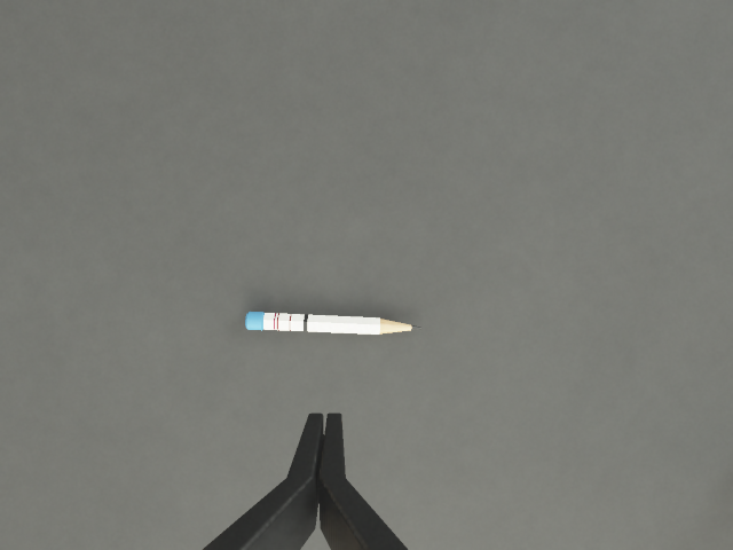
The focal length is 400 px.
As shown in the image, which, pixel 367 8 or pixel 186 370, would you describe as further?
pixel 186 370

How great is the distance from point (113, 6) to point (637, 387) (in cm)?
31.4

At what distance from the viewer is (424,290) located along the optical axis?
0.20 meters

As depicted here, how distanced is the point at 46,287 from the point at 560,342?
0.858 feet

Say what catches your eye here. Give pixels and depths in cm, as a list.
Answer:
- pencil (323, 323): 19.4 cm

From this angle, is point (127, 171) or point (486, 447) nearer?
point (127, 171)

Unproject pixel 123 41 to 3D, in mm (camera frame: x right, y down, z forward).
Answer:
(-103, -99, 167)

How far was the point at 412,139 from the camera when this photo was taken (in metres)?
0.18

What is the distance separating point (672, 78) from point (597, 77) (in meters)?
0.04

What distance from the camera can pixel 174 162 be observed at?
18.0 cm

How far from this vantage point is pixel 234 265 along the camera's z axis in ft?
0.63

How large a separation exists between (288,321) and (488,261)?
104mm

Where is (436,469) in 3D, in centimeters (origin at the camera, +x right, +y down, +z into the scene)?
(4.1, 11.2, 22.8)

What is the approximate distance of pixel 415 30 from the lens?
0.17 meters

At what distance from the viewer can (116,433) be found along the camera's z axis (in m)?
0.21

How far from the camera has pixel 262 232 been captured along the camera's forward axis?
0.19 m

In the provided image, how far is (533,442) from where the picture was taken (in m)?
0.23
